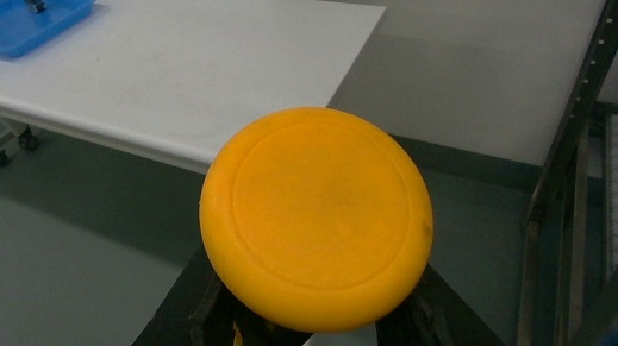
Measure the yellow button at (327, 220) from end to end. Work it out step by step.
True span ≈ 3.6 cm
Edge pixels: (200, 220), (431, 220)
Apparent span = 431 - 200 = 231 px
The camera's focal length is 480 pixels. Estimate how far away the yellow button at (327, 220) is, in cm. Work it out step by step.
Distance = focal length · true span / apparent span = 480 · 3.6 / 231 = 7.5 cm
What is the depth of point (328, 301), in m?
0.07
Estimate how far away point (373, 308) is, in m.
0.07
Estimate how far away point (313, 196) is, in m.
0.07
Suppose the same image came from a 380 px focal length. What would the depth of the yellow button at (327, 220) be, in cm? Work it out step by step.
Distance = focal length · true span / apparent span = 380 · 3.6 / 231 = 5.9 cm
